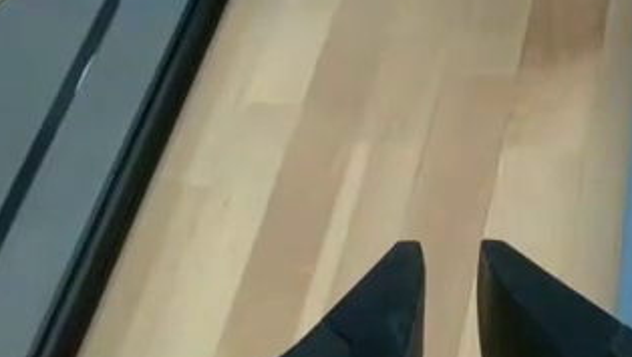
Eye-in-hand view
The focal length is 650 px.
How far is the spot at (x=41, y=241) located from the spot at (x=216, y=138), in centimetres? Digits only.
152.8
I need to know which of the spot at (x=107, y=89) and the spot at (x=216, y=138) is farther from the camera.
spot at (x=107, y=89)
Estimate how far the spot at (x=520, y=311) lies from the spot at (x=449, y=122) in the physical scene. I need it in centimetres. Digits only.
32.9
Who's farther from the camera here, the spot at (x=321, y=228) or the spot at (x=41, y=241)?
spot at (x=41, y=241)
Ranking the spot at (x=232, y=343) and the spot at (x=520, y=311) by distance from the camera, which comes out farther?
spot at (x=232, y=343)
How far back from the lens is the spot at (x=449, y=122), in centimetres? Digits only.
39.7
